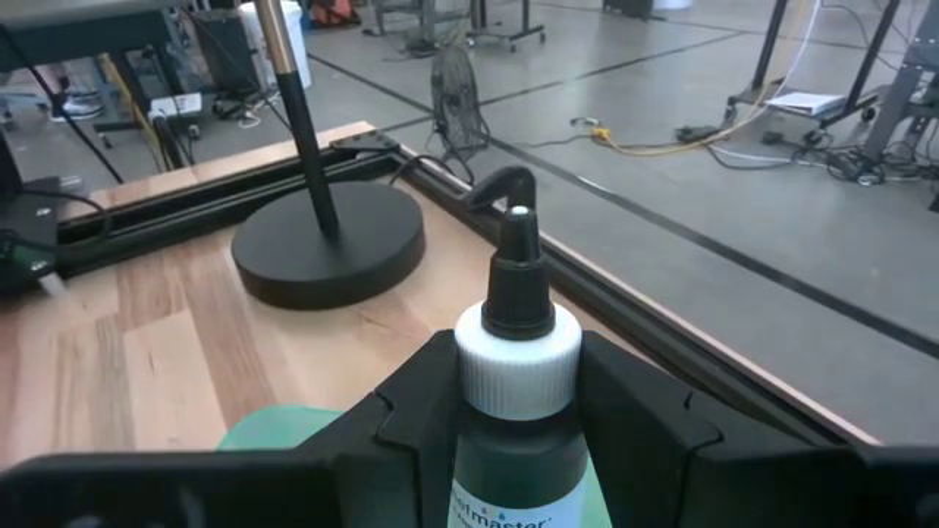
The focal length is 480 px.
Query: In pixel coordinates with the origin at the top-left and y increasing downward, which has the smaller y value: the white cap @ [517, 373] or the bottle @ [520, 468]?
Result: the white cap
Query: If someone viewed this photo upside down, would the bottle @ [520, 468] look higher than the white cap @ [517, 373] to them?
Result: yes
